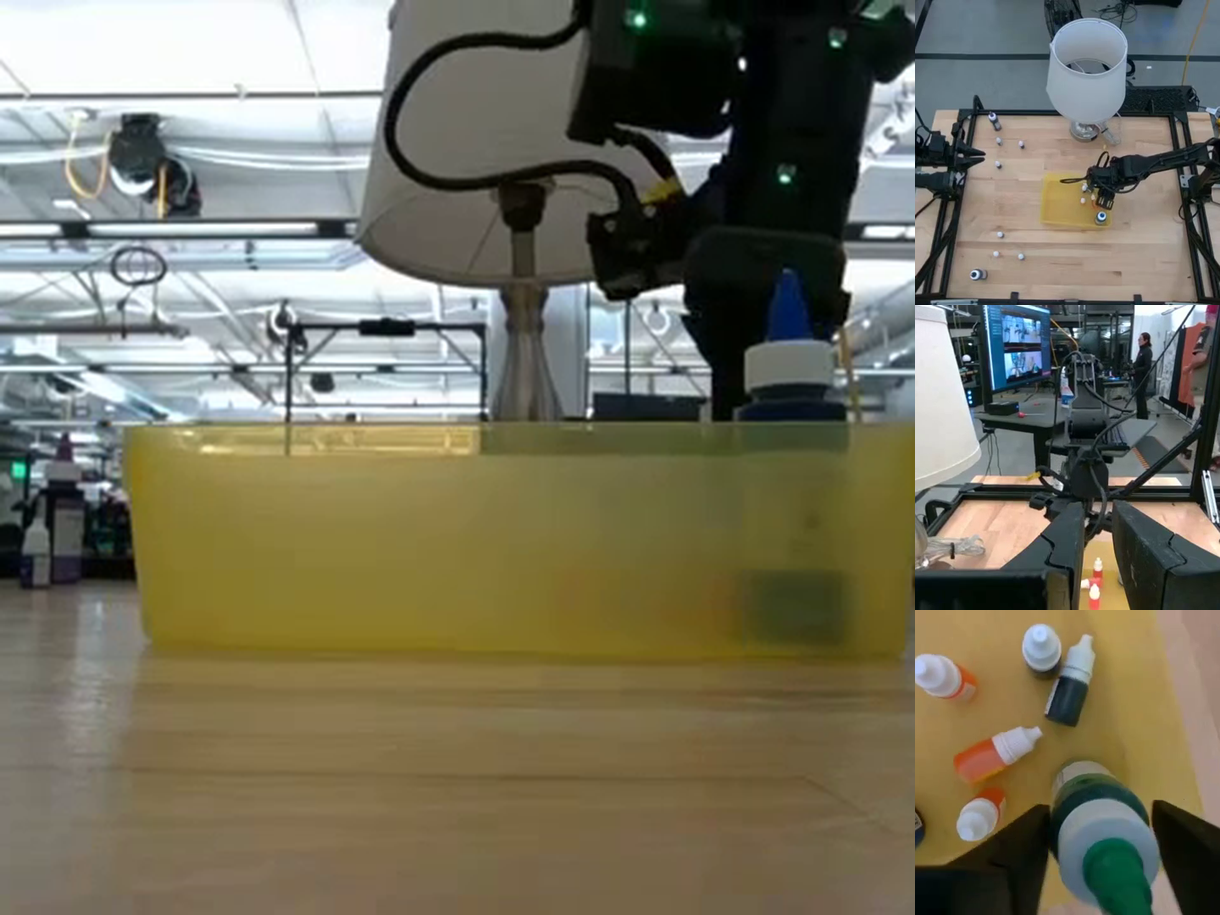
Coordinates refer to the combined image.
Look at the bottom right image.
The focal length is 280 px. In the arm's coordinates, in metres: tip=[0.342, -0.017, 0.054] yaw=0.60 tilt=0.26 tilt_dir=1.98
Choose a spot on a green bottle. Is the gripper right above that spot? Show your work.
Green bottle: at (1100, 825)
Where the gripper would land: (1103, 810)
Error right in the picture ≈ -0.005 m
Error up in the picture ≈ 0.006 m (as if seen from straight overhead; perspective puts the point's pixel below the landing spot)
Picture right, in the arm's axes = (cos(yaw), sin(yaw)) = (cos(0.60), sin(0.60)) = (0.825, 0.565)
Picture up, in the arm's axes = (-sin(yaw), cos(yaw)) = (-0.565, 0.825)
Move = error right * picture right + error up * picture up = -0.005 * (0.825, 0.565) + 0.006 * (-0.565, 0.825) = (-0.008, 0.002) m
New position = tip + move = (0.342, -0.017) + (-0.008, 0.002) = (0.334, -0.015) m
Length of the move = sqrt((-0.008)^2 + 0.002^2) = 0.008 m
Lined up (within 0.02 m)? 0.008 < 0.02, so yes
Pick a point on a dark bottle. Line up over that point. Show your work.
Dark bottle: at (1071, 690)
Where the gripper would land: (1103, 810)
Error right in the picture ≈ -0.011 m
Error up in the picture ≈ 0.053 m
Picture right, in the arm's axes = (cos(yaw), sin(yaw)) = (cos(0.60), sin(0.60)) = (0.825, 0.565)
Picture up, in the arm's axes = (-sin(yaw), cos(yaw)) = (-0.565, 0.825)
Move = error right * picture right + error up * picture up = -0.011 * (0.825, 0.565) + 0.053 * (-0.565, 0.825) = (-0.039, 0.038) m
New position = tip + move = (0.342, -0.017) + (-0.039, 0.038) = (0.303, 0.021) m
Length of the move = sqrt((-0.039)^2 + 0.038^2) = 0.054 m
Already lined up (within 0.02 m)? 0.054 >= 0.02, so no
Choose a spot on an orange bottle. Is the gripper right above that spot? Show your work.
Orange bottle: at (994, 751)
Where the gripper would land: (1103, 810)
Error right in the picture ≈ -0.051 m
Error up in the picture ≈ 0.021 m
Picture right, in the arm's axes = (cos(yaw), sin(yaw)) = (cos(0.60), sin(0.60)) = (0.825, 0.565)
Picture up, in the arm's axes = (-sin(yaw), cos(yaw)) = (-0.565, 0.825)
Move = error right * picture right + error up * picture up = -0.051 * (0.825, 0.565) + 0.021 * (-0.565, 0.825) = (-0.054, -0.011) m
New position = tip + move = (0.342, -0.017) + (-0.054, -0.011) = (0.288, -0.028) m
Length of the move = sqrt((-0.054)^2 + (-0.011)^2) = 0.055 m
Lined up (within 0.02 m)? 0.055 >= 0.02, so no
